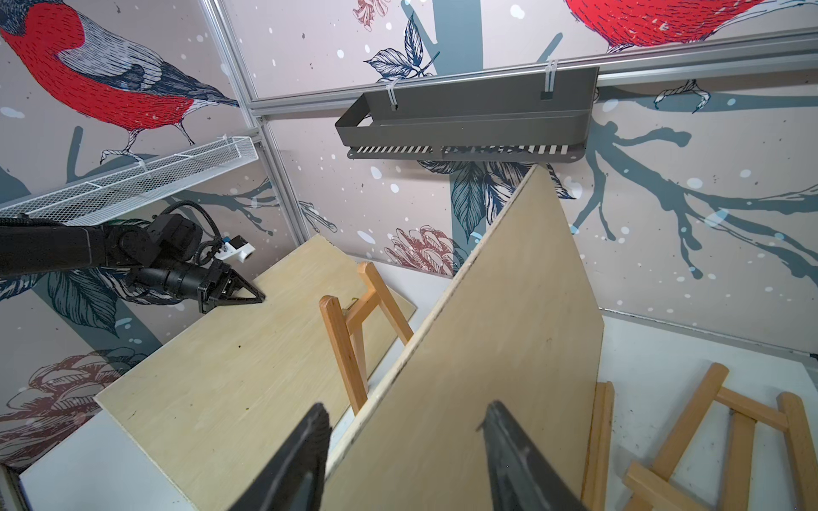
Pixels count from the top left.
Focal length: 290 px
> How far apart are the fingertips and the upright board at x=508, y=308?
205 mm
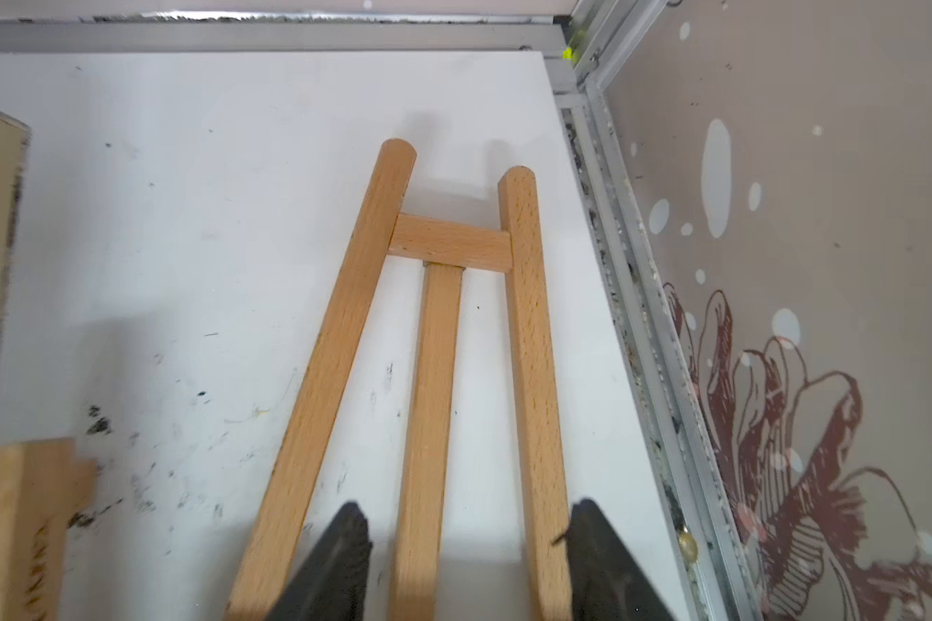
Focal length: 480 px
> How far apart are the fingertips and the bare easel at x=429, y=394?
144 mm
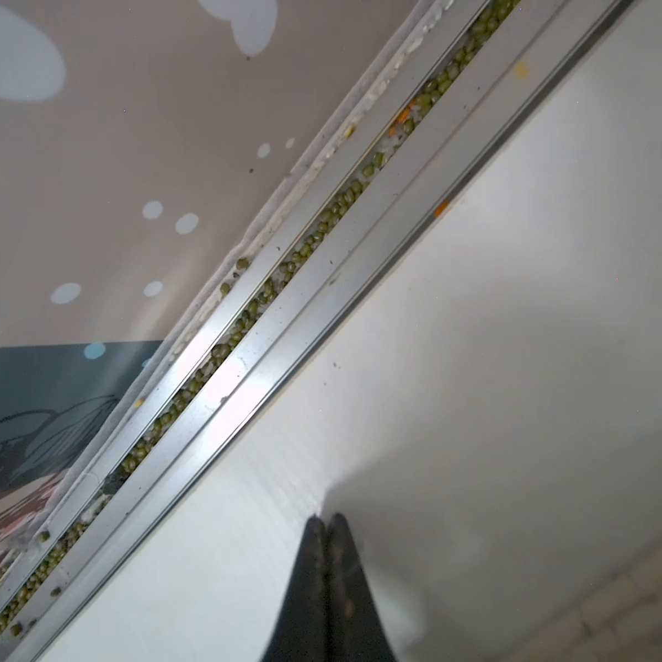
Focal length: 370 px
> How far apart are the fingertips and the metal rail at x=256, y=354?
77 mm
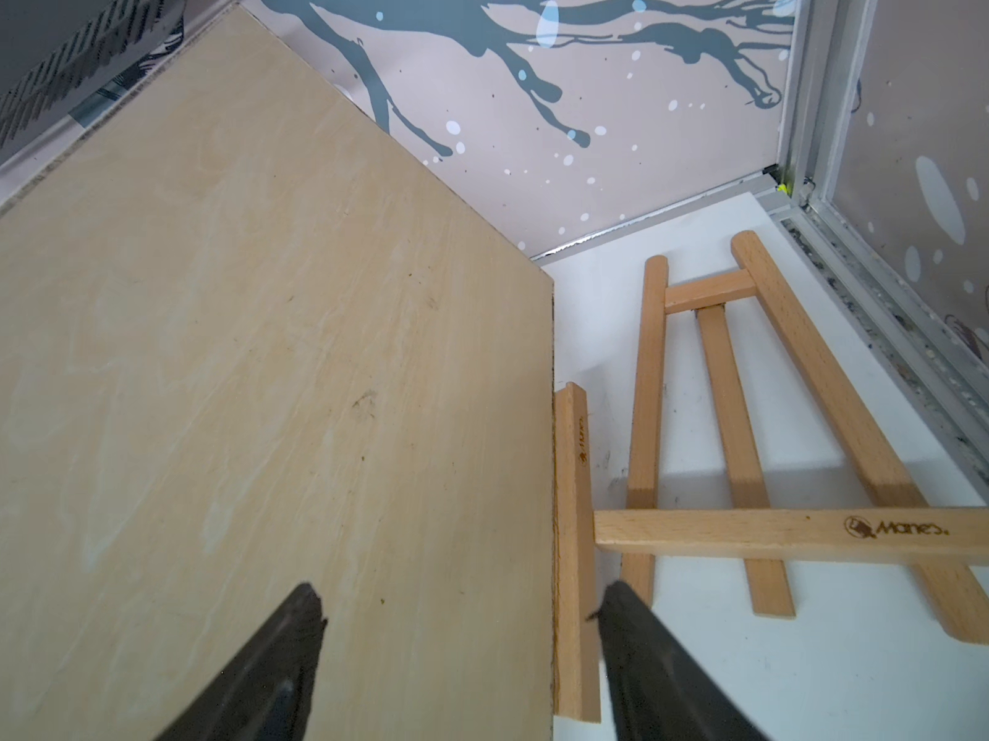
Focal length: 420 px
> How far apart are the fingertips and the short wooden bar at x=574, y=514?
189 mm
